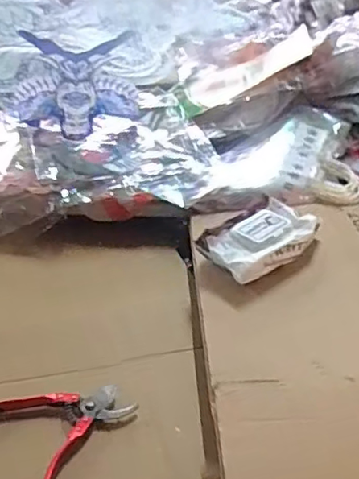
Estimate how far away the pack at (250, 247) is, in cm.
88.9
